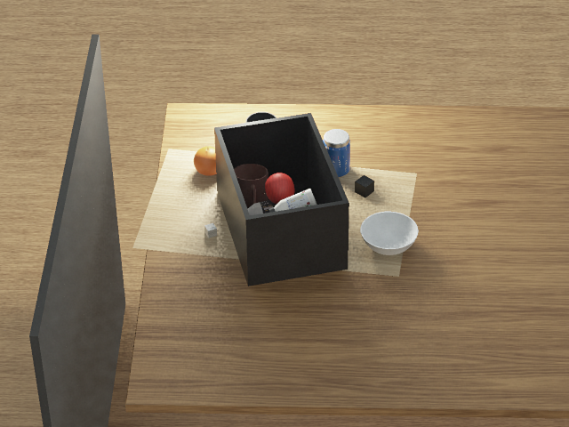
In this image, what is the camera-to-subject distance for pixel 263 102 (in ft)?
20.01

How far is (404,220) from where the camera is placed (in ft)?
14.04

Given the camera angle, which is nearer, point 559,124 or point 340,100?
point 559,124

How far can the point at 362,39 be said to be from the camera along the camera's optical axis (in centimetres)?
640.4

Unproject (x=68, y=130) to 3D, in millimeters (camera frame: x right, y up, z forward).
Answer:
(-781, 301, 5982)

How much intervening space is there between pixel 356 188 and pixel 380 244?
0.22 m

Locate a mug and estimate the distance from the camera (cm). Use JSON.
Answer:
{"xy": [252, 182], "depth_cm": 429.5}

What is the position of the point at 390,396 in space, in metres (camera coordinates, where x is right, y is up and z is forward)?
(0.248, -0.427, 3.861)

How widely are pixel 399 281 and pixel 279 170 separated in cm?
49.1

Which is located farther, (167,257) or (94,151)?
(94,151)

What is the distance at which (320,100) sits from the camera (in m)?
6.11

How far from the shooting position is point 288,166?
4.42 m

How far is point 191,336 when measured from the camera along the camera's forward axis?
13.184 feet

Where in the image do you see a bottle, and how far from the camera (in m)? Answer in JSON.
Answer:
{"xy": [295, 201], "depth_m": 4.096}

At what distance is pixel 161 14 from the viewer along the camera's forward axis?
6.55 metres

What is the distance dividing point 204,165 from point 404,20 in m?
2.26

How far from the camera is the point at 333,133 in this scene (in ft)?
14.56

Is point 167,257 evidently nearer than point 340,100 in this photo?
Yes

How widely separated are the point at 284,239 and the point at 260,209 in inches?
7.60
